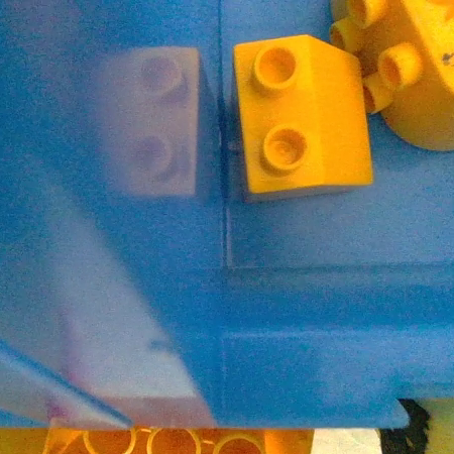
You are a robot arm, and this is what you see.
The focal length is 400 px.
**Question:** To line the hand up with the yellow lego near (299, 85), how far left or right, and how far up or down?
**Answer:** 1.8 cm right; 6.6 cm up

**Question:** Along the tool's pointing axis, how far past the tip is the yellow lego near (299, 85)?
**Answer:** 2.1 cm

